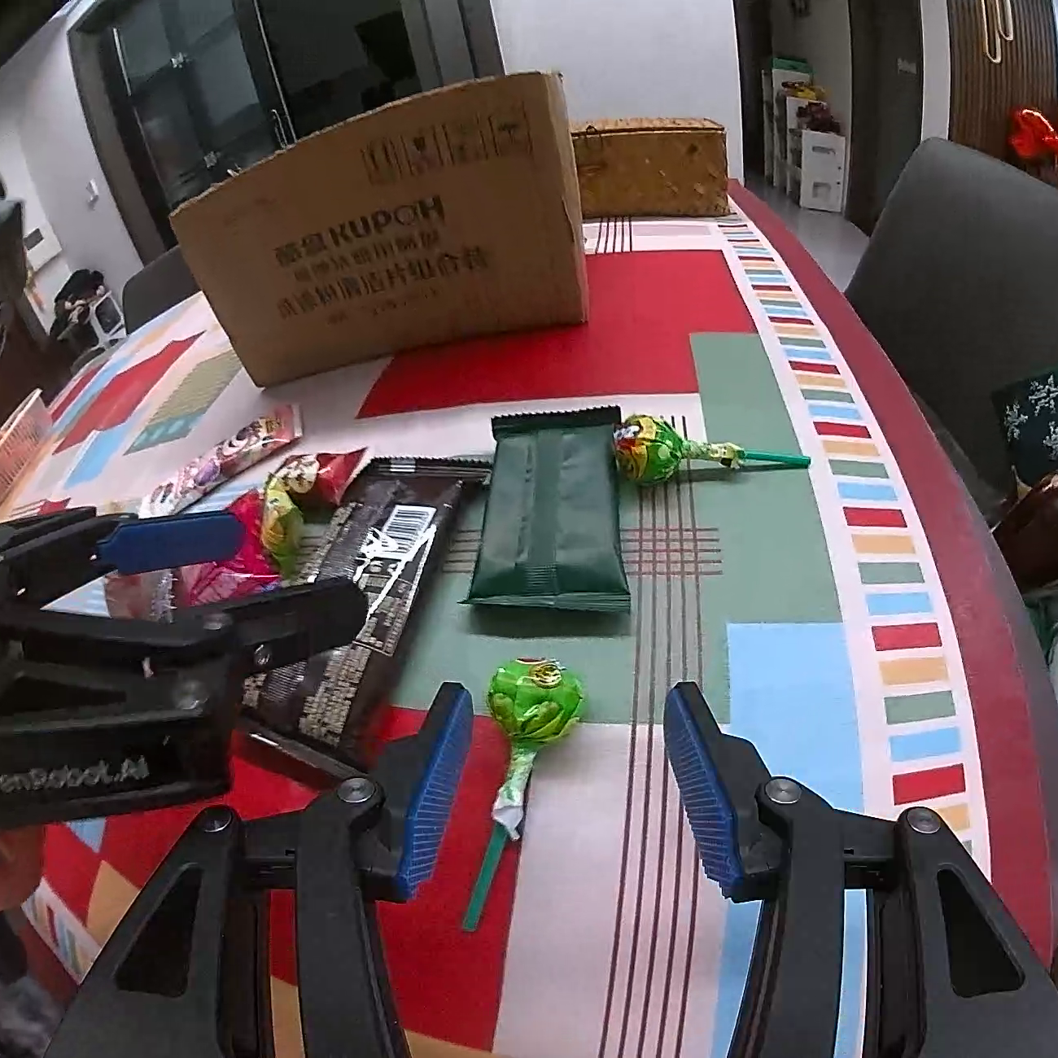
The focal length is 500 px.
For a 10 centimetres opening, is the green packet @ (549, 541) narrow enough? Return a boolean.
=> True
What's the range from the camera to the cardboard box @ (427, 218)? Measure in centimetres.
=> 20.2 centimetres
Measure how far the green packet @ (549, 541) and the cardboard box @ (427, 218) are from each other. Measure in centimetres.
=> 18.2 centimetres
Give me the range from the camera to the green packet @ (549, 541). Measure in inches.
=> 6.4 inches
